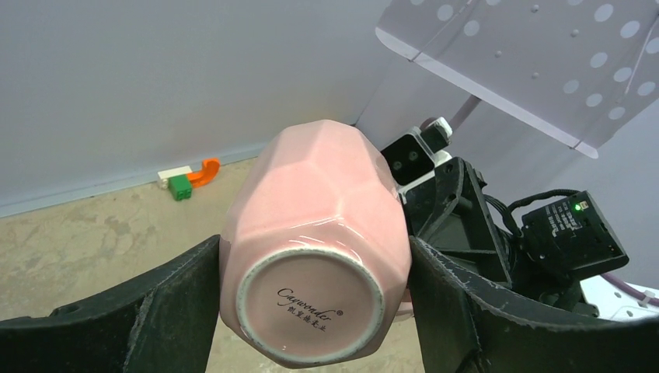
the point at column 360, row 85 z distance from camera (m) = 0.928
the point at column 573, row 267 observed depth (m) = 0.260
the point at column 250, row 21 depth value (m) = 0.566
the point at column 200, row 153 depth from viewpoint (m) = 0.739
the point at column 539, row 323 z-depth (m) = 0.057
depth at the point at column 261, row 238 (m) = 0.099
camera range to the point at column 127, row 253 (m) = 0.571
